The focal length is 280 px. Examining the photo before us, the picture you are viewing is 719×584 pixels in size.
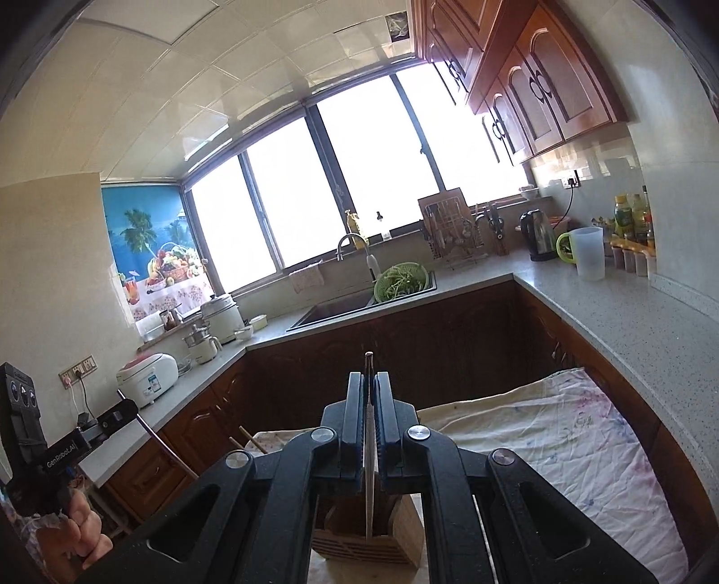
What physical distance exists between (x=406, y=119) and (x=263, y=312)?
5.758 ft

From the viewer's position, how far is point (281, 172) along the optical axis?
1.859 meters

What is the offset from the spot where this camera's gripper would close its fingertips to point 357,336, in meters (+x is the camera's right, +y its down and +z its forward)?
(-0.040, 0.094, 1.162)

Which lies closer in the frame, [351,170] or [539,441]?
[539,441]

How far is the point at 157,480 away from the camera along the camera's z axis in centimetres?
68.6

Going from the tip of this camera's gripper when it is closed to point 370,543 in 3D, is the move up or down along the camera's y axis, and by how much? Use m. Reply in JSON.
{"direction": "down", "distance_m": 0.213}

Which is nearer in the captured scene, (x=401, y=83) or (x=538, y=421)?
(x=538, y=421)

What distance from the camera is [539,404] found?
413 mm

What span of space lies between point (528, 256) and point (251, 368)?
5.248 ft

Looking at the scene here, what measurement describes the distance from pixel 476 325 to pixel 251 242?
1.785 metres

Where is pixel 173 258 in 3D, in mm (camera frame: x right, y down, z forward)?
(-1521, -395, 1791)

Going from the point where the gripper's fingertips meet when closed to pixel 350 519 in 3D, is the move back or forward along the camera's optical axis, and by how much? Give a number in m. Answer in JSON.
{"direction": "forward", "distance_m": 0.114}

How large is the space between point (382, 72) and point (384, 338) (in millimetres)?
1818

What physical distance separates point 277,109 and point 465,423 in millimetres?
2236

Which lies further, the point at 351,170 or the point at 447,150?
the point at 351,170

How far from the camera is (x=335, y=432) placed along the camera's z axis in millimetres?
79

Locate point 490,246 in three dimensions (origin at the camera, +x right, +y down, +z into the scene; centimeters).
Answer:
(69.9, -34.5, 140.6)

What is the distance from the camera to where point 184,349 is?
1552 mm

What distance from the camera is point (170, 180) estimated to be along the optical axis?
182.2 cm

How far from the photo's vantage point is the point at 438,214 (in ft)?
4.578

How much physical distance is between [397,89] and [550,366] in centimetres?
191.3

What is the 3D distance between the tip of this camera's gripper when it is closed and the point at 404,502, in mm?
202

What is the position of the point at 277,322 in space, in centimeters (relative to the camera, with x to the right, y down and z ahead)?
(-58.2, 9.3, 176.4)

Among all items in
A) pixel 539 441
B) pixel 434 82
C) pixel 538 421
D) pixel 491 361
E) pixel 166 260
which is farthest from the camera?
pixel 166 260

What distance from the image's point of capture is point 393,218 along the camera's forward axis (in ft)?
5.844

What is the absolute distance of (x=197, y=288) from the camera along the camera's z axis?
199.0 cm

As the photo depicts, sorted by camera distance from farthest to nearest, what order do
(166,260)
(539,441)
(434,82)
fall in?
1. (166,260)
2. (434,82)
3. (539,441)
